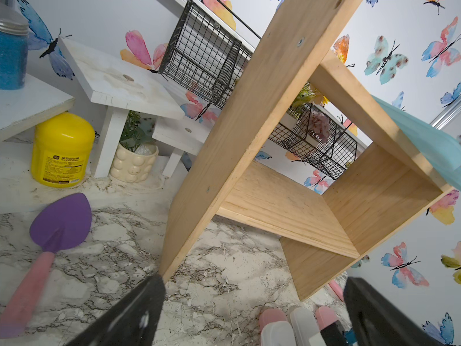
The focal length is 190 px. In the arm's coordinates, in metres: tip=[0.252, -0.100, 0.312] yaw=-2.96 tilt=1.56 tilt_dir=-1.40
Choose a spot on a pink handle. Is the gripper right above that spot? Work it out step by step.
Pink handle: pixel (33, 288)
Going straight down, the gripper lands: below the picture
Offset right in the picture: about -0.152 m
Offset up in the picture: about 0.096 m
Picture right, in the arm's axes = (cos(yaw), sin(yaw)) = (cos(-2.96), sin(-2.96)) = (-0.984, -0.181)
Picture up, in the arm's axes = (-sin(yaw), cos(yaw)) = (0.181, -0.984)
Move = offset right * picture right + offset up * picture up = -0.152 * (-0.984, -0.181) + 0.096 * (0.181, -0.984) = (0.167, -0.067) m
Goal = tip + move = (0.252, -0.100) + (0.167, -0.067) = (0.419, -0.167) m
Distance to move = sqrt(0.167^2 + (-0.067)^2) = 0.180 m
Lined up (within 0.02 m)? 0.180 >= 0.02, so no
